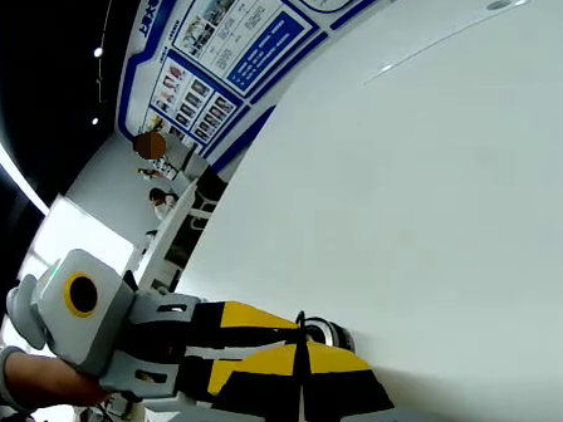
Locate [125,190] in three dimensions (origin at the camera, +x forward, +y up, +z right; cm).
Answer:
(379.1, 34.9, -255.1)

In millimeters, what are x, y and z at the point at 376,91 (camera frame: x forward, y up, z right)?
(306, 158, 121)

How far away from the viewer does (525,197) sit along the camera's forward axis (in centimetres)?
9.0

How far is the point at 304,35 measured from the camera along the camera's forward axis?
1.866 meters

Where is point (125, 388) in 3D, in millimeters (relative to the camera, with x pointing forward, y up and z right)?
(118, -110, -102)

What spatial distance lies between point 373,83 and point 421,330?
333 mm

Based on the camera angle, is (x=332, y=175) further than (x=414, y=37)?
No

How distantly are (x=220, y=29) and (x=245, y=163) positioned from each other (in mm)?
2101

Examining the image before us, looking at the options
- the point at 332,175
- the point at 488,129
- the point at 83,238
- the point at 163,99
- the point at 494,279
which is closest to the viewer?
the point at 494,279

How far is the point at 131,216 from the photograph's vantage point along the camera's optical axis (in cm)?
378.5

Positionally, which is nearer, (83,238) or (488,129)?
(488,129)

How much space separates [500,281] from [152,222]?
4.424m

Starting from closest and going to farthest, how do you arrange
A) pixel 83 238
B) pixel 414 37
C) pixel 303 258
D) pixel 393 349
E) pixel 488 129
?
pixel 393 349 → pixel 488 129 → pixel 303 258 → pixel 414 37 → pixel 83 238

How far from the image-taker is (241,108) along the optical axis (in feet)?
9.121

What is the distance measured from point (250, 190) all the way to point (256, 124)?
2624mm

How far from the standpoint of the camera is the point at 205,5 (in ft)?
5.879

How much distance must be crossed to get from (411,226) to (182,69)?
10.114 feet

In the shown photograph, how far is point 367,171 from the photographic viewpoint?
8.69 inches

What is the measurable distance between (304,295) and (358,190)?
9.7 centimetres

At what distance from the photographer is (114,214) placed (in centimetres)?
366.9

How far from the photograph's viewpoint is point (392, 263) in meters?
0.145

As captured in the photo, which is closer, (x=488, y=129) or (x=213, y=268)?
(x=488, y=129)

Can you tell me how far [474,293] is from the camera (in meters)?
0.093
